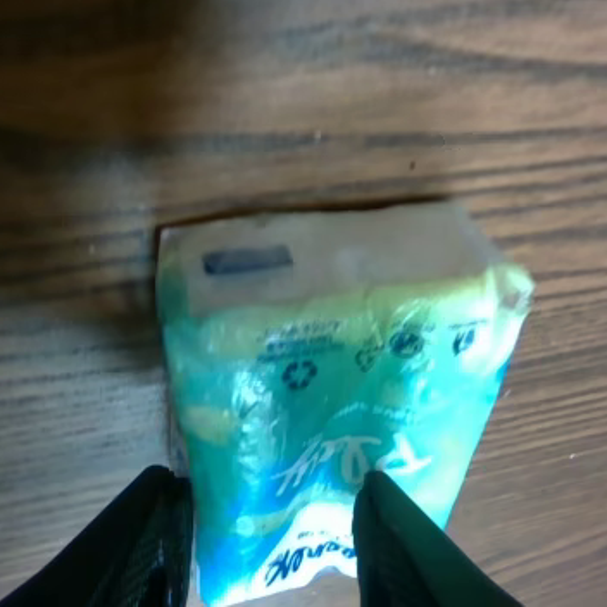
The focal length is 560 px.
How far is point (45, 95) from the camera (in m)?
0.073
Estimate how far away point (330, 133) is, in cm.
8.6
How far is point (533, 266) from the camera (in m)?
0.113
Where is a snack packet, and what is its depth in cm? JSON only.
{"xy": [344, 314], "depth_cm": 7.5}
